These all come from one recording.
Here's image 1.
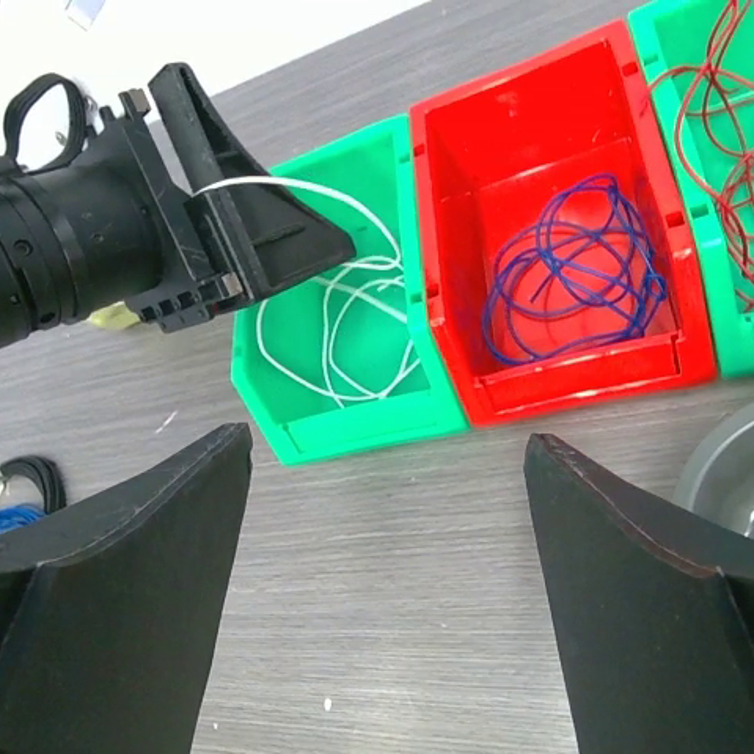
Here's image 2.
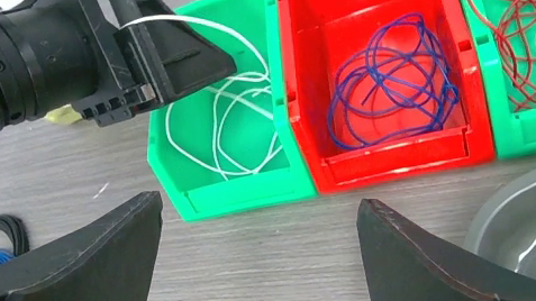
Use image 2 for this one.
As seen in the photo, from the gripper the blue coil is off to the right.
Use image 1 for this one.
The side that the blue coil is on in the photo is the right.
